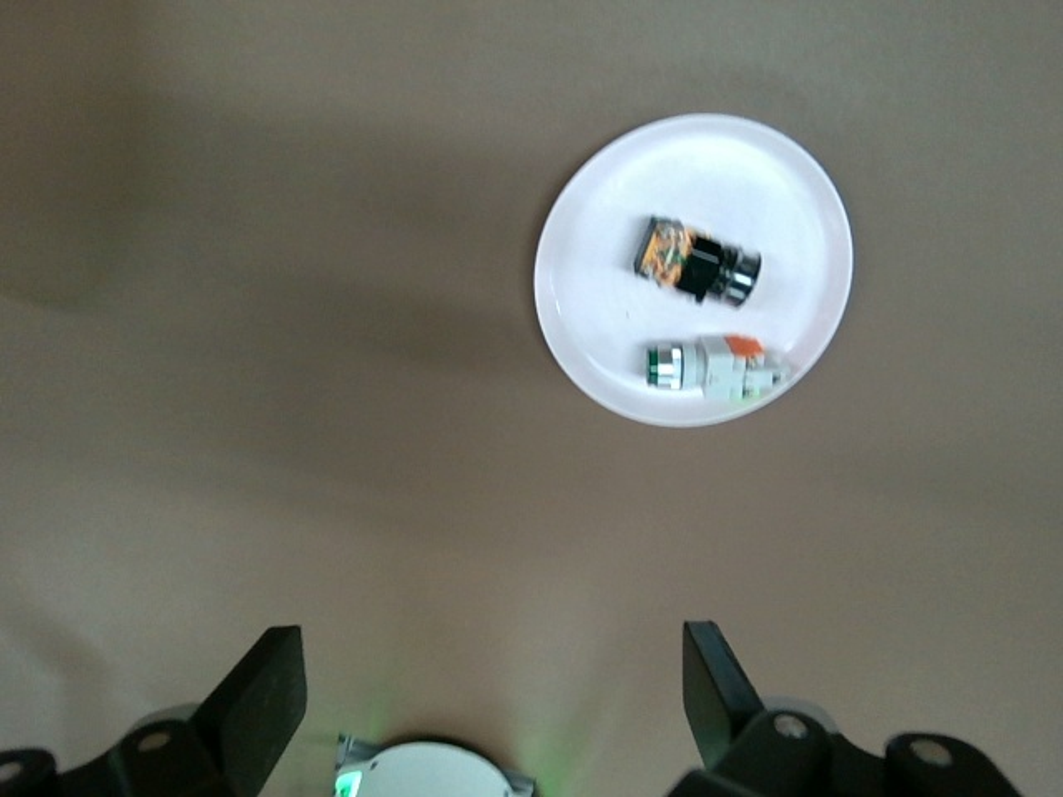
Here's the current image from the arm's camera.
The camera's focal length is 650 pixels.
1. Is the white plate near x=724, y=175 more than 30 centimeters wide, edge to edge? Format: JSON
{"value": false}
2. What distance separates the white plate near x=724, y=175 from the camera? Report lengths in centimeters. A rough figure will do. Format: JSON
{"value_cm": 36}
